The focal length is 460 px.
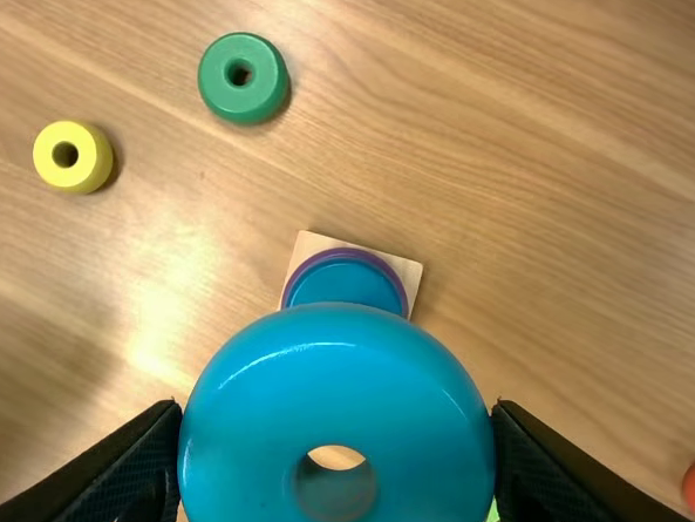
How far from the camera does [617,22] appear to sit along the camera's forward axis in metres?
0.305

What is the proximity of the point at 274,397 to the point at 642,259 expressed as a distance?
31.7 cm

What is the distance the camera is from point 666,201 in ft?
1.019

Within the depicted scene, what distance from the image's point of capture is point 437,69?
306 mm

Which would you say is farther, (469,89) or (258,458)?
(469,89)

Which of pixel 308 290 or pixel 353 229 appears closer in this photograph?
pixel 308 290

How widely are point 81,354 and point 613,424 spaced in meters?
0.374

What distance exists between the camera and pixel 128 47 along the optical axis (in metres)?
0.304

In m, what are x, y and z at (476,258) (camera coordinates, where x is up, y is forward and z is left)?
(0.002, 0.311, -0.087)

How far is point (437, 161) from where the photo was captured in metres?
0.308

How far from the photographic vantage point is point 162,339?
1.023 feet

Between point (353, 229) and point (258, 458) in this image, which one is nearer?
point (258, 458)

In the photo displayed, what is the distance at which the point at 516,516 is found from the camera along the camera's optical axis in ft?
0.267

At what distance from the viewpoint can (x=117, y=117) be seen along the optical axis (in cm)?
30.6

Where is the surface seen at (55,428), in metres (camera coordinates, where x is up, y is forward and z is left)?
(-0.119, 0.314, 0.207)

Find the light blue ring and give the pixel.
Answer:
(320,382)

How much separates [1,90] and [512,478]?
38.2cm

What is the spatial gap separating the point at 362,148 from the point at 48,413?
0.945 ft
